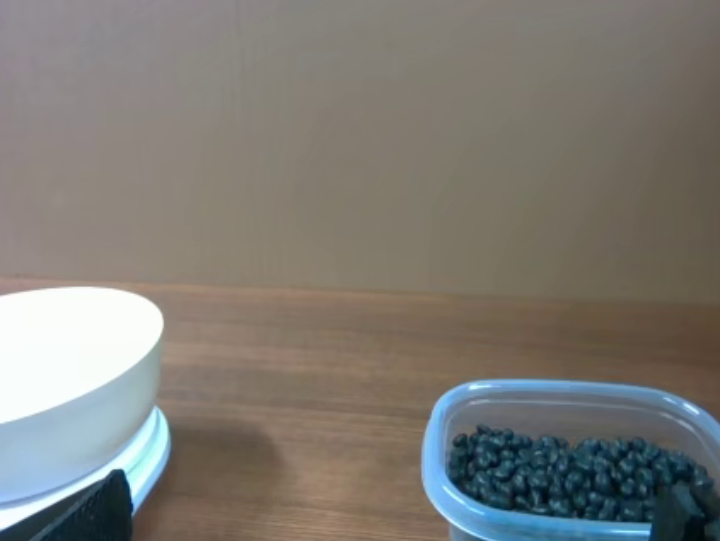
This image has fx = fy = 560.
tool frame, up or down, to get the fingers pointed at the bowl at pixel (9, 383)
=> down
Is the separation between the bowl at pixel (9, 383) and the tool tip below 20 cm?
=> no
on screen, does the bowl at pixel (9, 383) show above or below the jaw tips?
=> above
